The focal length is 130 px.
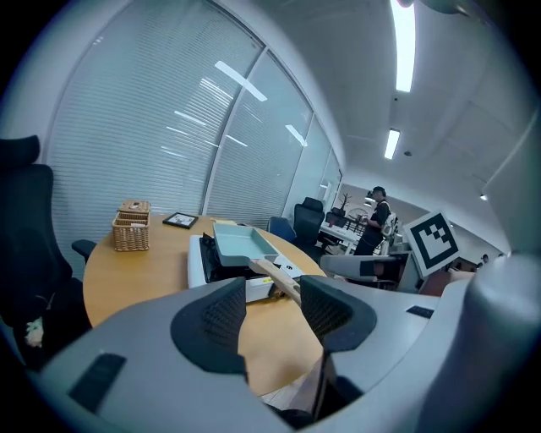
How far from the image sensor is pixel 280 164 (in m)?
1.373

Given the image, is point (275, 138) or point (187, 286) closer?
point (187, 286)

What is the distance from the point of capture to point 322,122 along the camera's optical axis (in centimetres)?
172.2

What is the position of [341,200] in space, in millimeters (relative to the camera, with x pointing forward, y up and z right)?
(3717, 484, 2219)

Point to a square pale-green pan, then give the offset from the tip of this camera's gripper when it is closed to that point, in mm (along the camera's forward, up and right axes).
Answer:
(238, 238), offset (318, -28, -121)

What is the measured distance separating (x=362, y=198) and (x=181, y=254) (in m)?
4.290

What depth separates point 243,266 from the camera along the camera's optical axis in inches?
12.38

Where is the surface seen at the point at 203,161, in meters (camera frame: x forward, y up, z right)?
(0.766, 0.368, -0.462)

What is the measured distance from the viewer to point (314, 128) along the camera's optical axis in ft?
5.418

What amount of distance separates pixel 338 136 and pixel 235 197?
2.784 m

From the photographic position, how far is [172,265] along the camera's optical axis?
1.057 ft

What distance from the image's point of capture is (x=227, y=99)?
2.265 ft

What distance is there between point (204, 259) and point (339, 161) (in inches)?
140.24

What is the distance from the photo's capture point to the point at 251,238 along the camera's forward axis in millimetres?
457

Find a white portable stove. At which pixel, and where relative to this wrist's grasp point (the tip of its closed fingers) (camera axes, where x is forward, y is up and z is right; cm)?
(195, 262), offset (16.8, -6.4, -19.6)

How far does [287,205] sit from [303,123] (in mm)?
1129

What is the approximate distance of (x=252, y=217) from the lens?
4.393ft

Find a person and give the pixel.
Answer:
[372, 222]

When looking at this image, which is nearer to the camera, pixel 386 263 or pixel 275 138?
pixel 386 263

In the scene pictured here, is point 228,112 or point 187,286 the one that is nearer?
point 187,286
